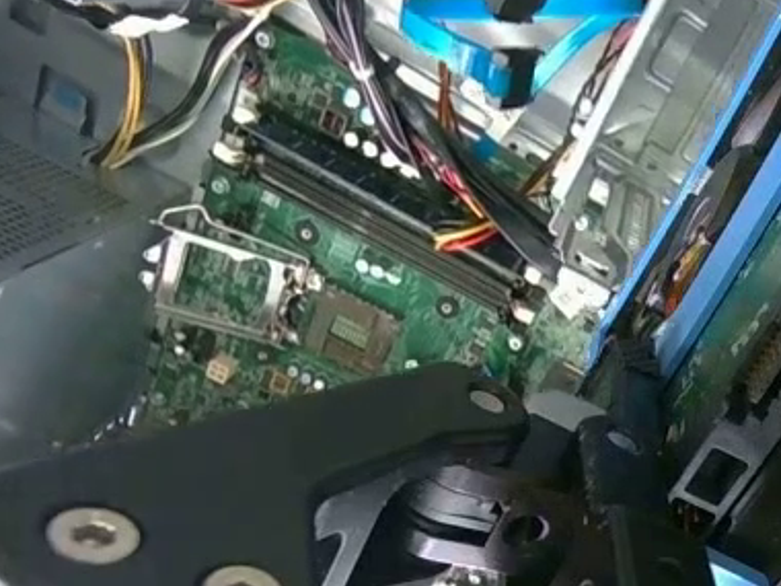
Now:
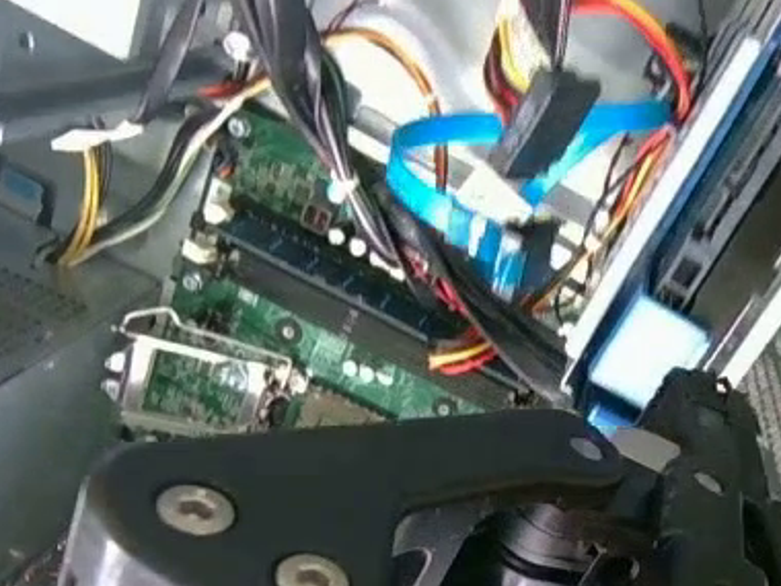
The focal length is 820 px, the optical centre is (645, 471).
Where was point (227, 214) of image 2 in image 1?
[254, 117]
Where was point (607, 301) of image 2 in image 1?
[586, 150]
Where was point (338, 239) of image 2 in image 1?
[352, 142]
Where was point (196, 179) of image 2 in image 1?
[225, 89]
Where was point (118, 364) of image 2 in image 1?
[154, 256]
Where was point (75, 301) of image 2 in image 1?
[117, 195]
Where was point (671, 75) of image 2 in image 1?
out of view
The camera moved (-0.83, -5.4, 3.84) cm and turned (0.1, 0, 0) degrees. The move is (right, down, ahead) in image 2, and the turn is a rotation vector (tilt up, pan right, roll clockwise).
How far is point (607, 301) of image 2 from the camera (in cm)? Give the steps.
Same point in image 1: (586, 150)
Lens distortion: small
Corrected for the turn = (586, 150) rotated by (-0.1, 0, 0) degrees = (586, 152)
Disparity in y = 152 - 301 = -149 px
Pixels from centre = 152 - 471 = -319 px
Depth = (focal length × move down - pixels from centre × move ahead) / disparity = (820 × (-5.4) - (-319) × 3.84) / (-149) = (-4428 - (-1224.96)) / (-149) = -3203.04 / (-149) = 21.5 cm
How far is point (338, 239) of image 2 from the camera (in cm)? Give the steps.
Same point in image 1: (352, 142)
Lens distortion: small
Corrected for the turn = (352, 142) rotated by (-0.1, 0, 0) degrees = (352, 144)
Disparity in y = 144 - 239 = -95 px
Pixels from centre = 144 - 471 = -327 px
Depth = (focal length × move down - pixels from centre × move ahead) / disparity = (820 × (-5.4) - (-327) × 3.84) / (-95) = (-4428 - (-1255.68)) / (-95) = -3172.32 / (-95) = 33.4 cm
